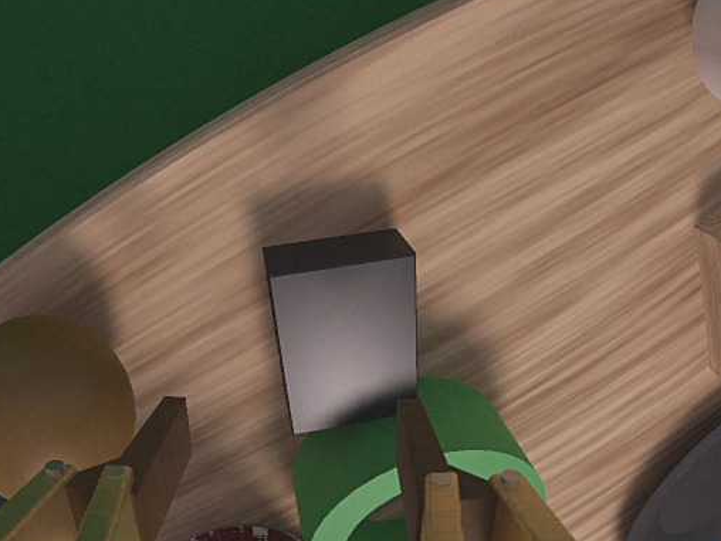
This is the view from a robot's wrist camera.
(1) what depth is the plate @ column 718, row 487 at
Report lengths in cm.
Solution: The camera is separated from the plate @ column 718, row 487 by 34.7 centimetres.
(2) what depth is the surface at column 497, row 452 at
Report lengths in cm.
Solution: The camera is separated from the surface at column 497, row 452 by 20.5 centimetres.
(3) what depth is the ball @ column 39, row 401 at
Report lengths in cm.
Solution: The camera is separated from the ball @ column 39, row 401 by 14.5 centimetres.
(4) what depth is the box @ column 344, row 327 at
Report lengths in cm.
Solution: The camera is separated from the box @ column 344, row 327 by 19.4 centimetres.
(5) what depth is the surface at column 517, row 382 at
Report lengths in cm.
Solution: The camera is separated from the surface at column 517, row 382 by 25.6 centimetres.
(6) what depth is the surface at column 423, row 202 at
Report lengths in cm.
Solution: The camera is separated from the surface at column 423, row 202 by 21.0 centimetres.
